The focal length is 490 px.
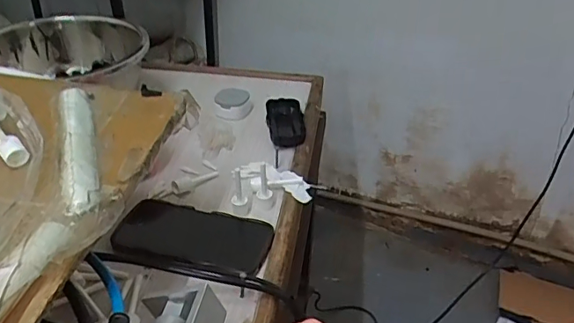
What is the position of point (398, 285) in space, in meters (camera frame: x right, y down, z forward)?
(0.319, 0.356, 1.409)

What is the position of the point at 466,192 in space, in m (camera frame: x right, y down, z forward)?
(0.554, 0.095, 1.521)

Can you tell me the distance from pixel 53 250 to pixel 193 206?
0.27 meters

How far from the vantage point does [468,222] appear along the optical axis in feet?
5.14

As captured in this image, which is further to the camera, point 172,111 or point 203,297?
point 172,111

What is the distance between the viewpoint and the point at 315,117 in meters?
0.83

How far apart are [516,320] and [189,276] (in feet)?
3.89

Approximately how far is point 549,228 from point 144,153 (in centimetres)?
131.4

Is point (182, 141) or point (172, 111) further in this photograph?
point (182, 141)

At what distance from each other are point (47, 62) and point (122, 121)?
15.74 inches

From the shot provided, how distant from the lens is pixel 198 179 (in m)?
0.66

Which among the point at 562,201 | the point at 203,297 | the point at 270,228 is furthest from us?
the point at 562,201

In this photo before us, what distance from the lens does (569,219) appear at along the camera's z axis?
1.37 meters

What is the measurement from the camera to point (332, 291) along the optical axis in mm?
1422

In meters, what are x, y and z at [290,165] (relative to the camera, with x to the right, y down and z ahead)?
(0.004, 0.006, 0.682)

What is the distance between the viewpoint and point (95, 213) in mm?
353

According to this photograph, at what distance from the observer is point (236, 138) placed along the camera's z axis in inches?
28.77

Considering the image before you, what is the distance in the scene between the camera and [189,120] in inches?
19.37

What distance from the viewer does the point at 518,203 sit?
1.45 m

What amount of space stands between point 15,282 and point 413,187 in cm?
143.6

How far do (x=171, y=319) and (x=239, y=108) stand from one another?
467 mm

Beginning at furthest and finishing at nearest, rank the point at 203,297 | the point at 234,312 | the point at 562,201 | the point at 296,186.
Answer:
the point at 562,201, the point at 296,186, the point at 234,312, the point at 203,297

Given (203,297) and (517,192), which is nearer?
(203,297)
